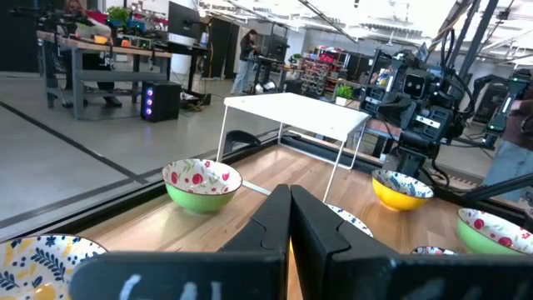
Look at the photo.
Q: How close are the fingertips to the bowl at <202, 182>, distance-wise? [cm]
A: About 36.9 cm.
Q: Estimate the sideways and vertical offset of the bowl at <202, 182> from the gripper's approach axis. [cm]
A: 12.2 cm to the left; 14.7 cm down.
